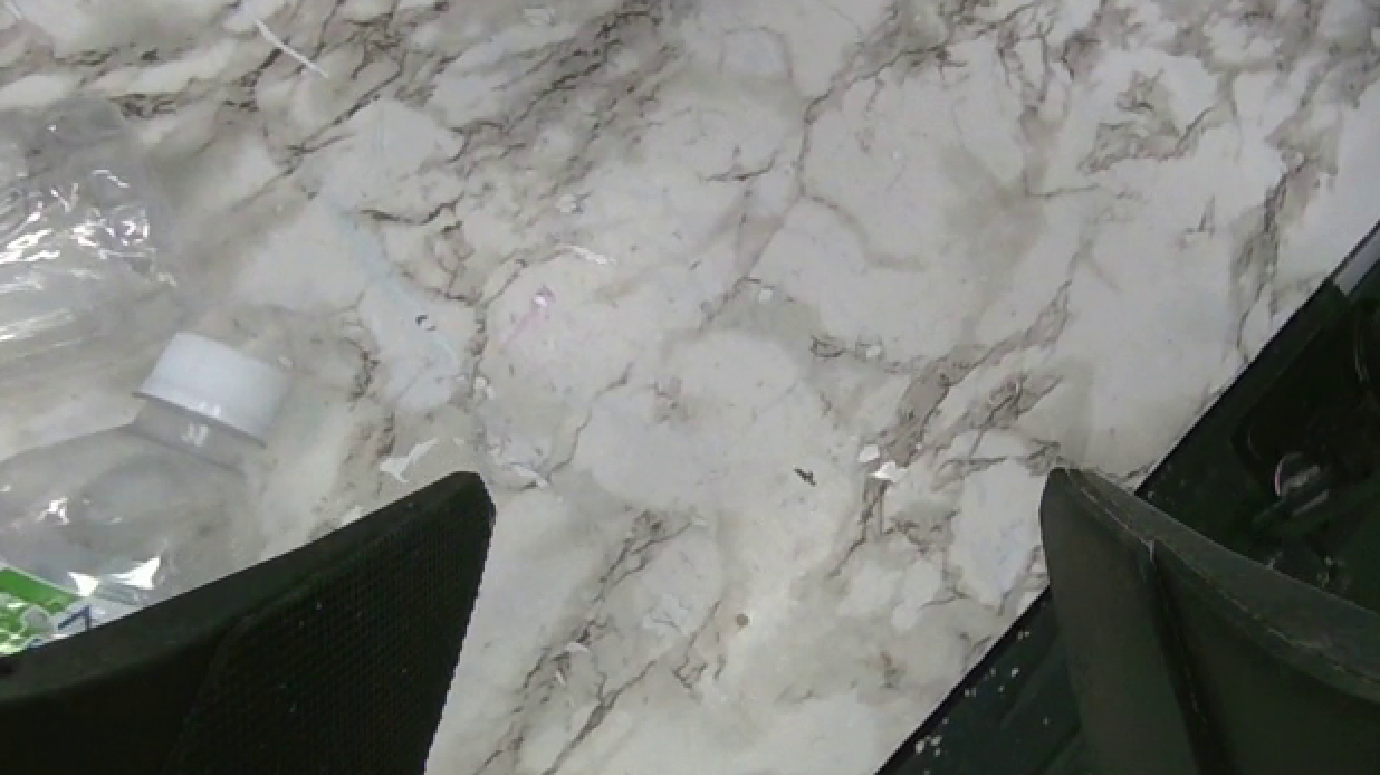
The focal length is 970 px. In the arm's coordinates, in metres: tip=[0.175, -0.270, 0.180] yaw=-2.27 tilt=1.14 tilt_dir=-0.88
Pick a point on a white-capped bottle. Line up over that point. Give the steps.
White-capped bottle: at (81, 525)
Spot straight below the gripper: (584, 546)
Gap right in the image ≈ -0.118 m
Gap up in the image ≈ -0.001 m
Image right, in the arm's axes = (cos(yaw), sin(yaw)) = (cos(-2.27), sin(-2.27)) = (-0.644, -0.765)
Image up, in the arm's axes = (-sin(yaw), cos(yaw)) = (0.765, -0.644)
Move = gap right · image right + gap up · image up = -0.118 · (-0.644, -0.765) + (-0.001) · (0.765, -0.644) = (0.075, 0.091) m
New position = tip + move = (0.175, -0.270) + (0.075, 0.091) = (0.250, -0.179) m
Distance to move = √(0.075² + 0.091²) = 0.118 m
Lined up before the move (within 0.02 m)? 0.118 ≥ 0.02, so no
